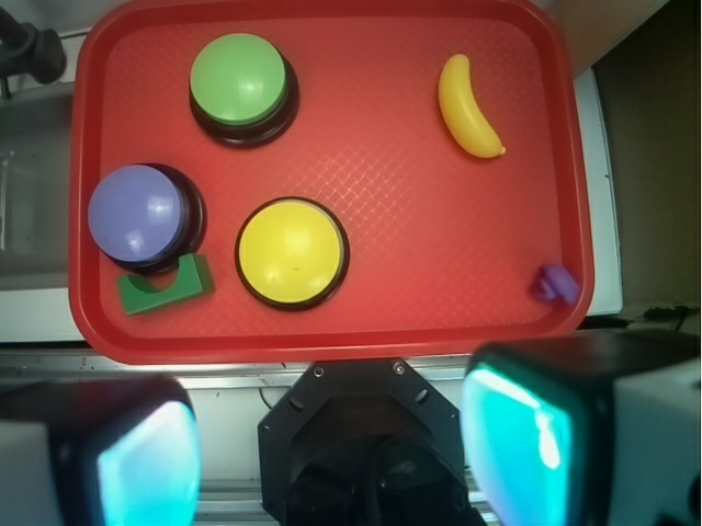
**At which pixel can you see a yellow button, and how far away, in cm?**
(289, 253), 24.5 cm

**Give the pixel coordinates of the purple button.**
(136, 215)

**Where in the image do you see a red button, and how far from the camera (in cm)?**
I don't see any red button in this image.

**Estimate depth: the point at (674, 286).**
25.1 cm

